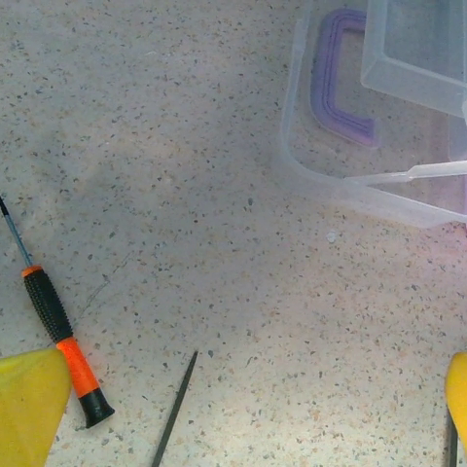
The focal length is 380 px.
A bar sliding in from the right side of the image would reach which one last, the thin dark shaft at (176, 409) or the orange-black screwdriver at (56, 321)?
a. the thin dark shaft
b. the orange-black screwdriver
b. the orange-black screwdriver

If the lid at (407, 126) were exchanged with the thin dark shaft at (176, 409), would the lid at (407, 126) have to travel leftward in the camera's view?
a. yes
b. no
a. yes

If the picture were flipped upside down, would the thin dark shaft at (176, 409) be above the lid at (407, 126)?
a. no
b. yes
b. yes

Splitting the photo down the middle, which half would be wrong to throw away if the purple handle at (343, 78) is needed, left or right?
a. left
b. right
b. right

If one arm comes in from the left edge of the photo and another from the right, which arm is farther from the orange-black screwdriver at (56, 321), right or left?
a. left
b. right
b. right

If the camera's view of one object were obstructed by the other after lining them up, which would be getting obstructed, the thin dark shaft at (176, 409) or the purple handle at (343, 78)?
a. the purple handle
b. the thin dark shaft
a. the purple handle

